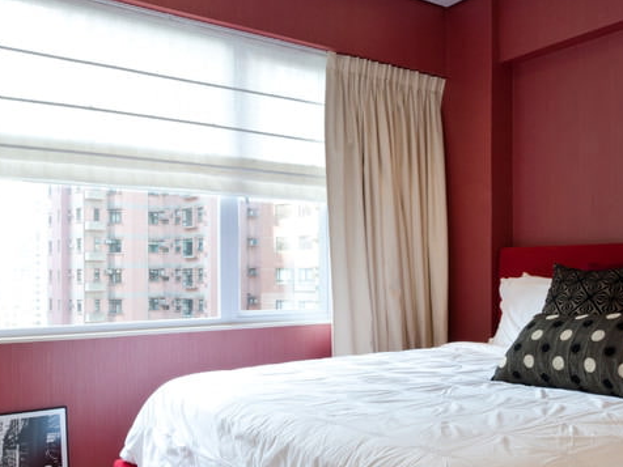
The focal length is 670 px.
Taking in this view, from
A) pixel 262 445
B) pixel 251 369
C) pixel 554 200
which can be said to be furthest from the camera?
pixel 554 200

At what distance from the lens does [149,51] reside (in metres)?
3.42

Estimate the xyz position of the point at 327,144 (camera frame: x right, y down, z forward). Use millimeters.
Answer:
(99, -500, 3836)

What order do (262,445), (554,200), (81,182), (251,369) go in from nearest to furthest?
(262,445), (251,369), (81,182), (554,200)

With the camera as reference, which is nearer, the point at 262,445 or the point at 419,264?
the point at 262,445

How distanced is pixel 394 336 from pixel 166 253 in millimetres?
1409

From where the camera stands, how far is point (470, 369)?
2702 millimetres

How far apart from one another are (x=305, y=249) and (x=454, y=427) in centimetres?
236

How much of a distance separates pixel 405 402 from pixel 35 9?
244cm

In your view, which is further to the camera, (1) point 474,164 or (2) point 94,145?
(1) point 474,164

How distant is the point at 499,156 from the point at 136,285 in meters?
2.24

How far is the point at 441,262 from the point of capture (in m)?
4.14

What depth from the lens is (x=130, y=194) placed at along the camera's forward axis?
11.1ft

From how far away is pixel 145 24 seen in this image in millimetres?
3417

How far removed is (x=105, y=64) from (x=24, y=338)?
1.33 meters

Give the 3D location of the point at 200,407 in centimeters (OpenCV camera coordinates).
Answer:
(-37, 58, 223)

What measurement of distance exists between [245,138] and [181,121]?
37 centimetres

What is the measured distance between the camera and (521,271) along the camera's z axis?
377 cm

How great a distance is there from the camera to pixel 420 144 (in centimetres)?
417

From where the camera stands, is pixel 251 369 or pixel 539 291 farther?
pixel 539 291

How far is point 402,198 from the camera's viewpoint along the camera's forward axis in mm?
4080

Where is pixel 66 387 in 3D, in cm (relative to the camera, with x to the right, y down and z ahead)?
(-113, 72, 311)

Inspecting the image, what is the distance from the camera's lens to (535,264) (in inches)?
145
